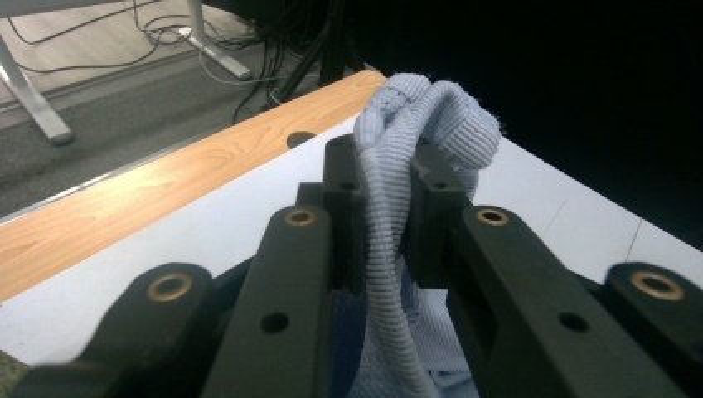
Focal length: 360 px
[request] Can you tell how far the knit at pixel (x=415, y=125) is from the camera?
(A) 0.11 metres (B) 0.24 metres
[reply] (A) 0.11 metres
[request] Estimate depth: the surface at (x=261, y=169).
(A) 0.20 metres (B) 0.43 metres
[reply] (B) 0.43 metres
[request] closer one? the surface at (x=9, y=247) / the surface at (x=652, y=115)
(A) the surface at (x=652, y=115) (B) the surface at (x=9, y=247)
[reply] (B) the surface at (x=9, y=247)
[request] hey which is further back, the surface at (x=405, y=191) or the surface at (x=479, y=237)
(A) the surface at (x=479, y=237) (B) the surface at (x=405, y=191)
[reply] (B) the surface at (x=405, y=191)
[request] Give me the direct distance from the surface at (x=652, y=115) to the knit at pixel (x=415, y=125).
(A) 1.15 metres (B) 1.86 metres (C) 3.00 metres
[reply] (A) 1.15 metres
